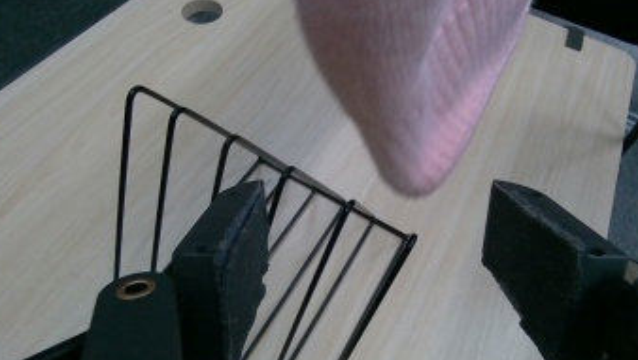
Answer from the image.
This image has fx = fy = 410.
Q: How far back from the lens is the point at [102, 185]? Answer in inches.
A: 15.1 in
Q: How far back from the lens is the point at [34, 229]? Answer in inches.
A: 14.1 in
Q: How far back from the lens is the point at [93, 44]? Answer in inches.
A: 18.8 in
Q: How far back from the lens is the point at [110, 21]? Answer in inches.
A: 19.6 in
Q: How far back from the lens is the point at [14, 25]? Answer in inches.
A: 55.1 in
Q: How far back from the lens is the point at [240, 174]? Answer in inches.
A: 15.7 in
